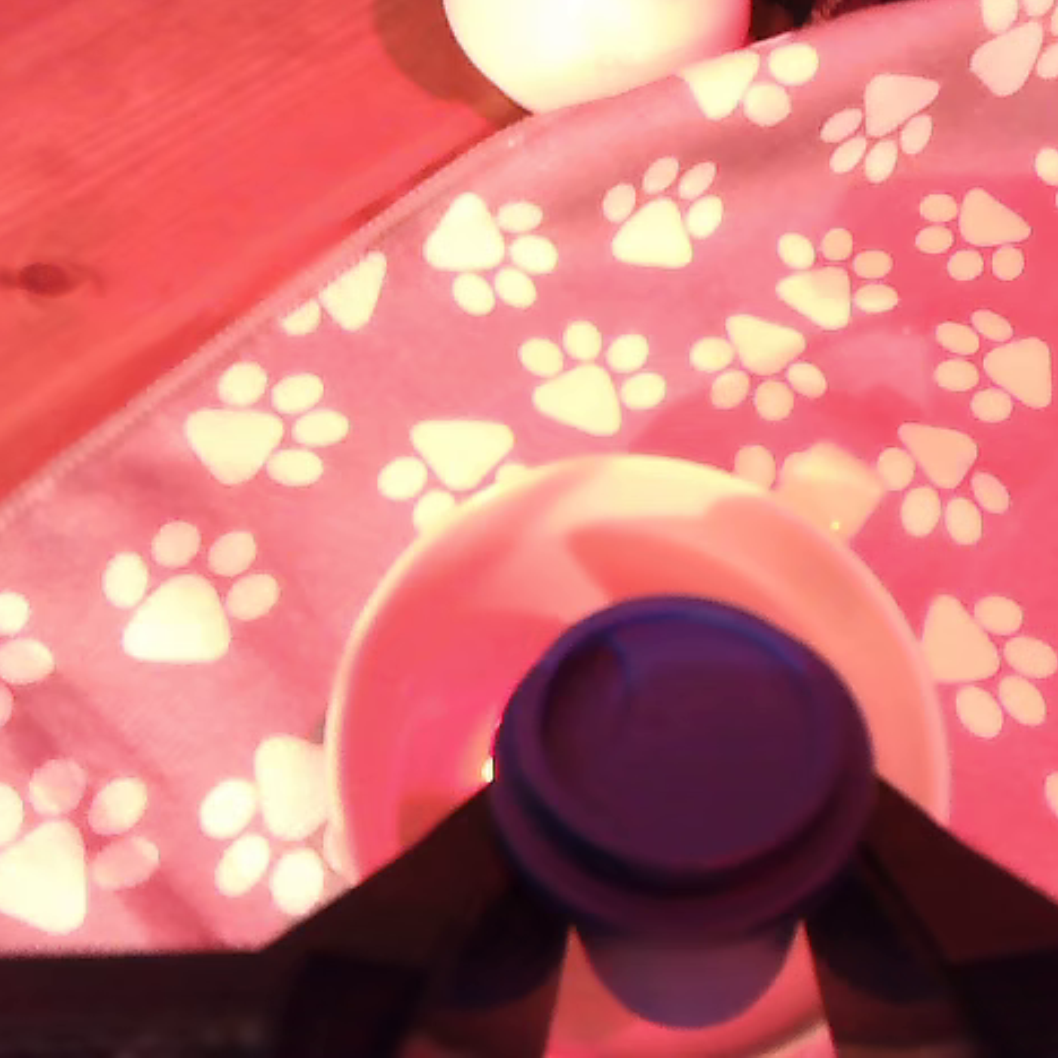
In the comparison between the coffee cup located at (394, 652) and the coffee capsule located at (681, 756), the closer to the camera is the coffee capsule.
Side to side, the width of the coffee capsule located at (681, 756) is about 3 centimetres.
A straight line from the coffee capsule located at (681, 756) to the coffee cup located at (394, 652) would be 7 centimetres long.
